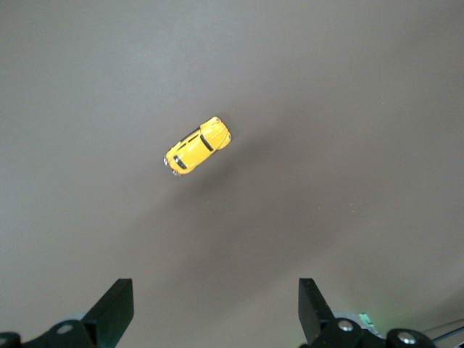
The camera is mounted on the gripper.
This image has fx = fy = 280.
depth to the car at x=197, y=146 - 419 millimeters
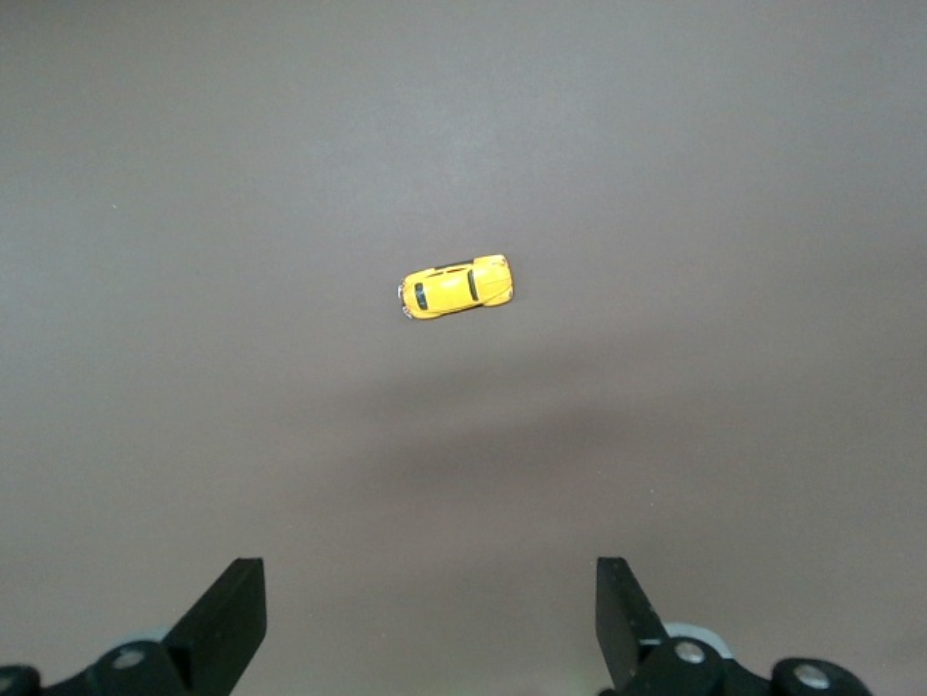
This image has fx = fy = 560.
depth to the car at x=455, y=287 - 530 millimeters
